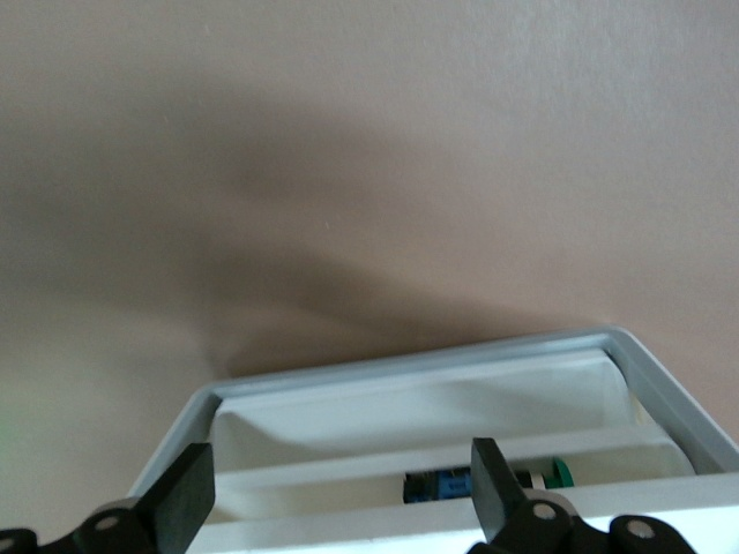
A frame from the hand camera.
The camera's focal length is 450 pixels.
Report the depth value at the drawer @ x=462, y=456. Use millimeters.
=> 216 mm
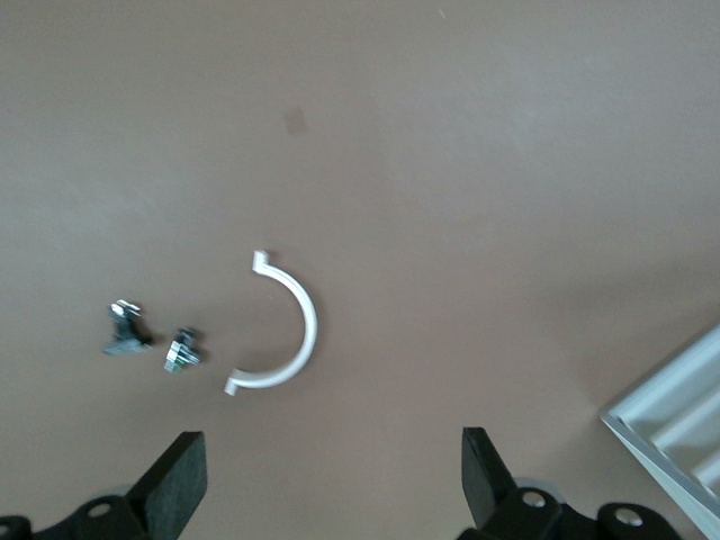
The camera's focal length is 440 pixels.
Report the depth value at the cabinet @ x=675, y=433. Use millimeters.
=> 500 mm
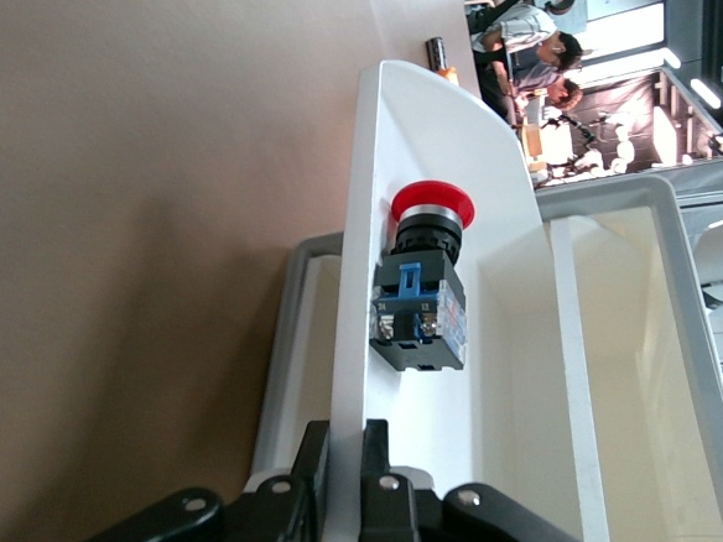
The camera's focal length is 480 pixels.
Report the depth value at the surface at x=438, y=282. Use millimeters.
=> 198 mm
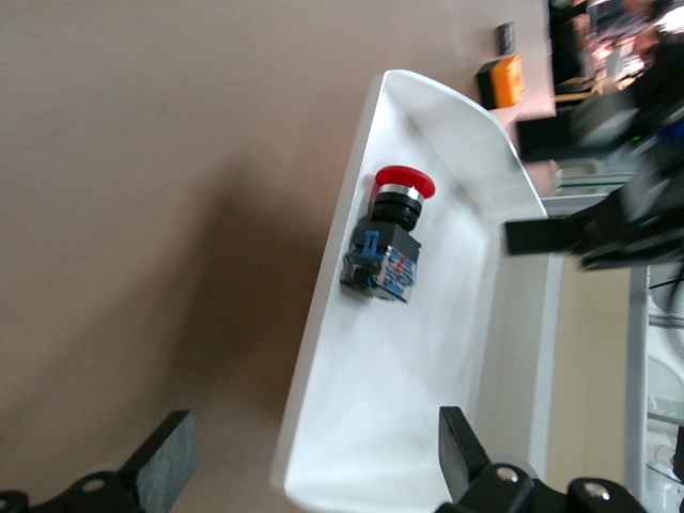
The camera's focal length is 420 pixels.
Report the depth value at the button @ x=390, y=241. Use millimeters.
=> 254 mm
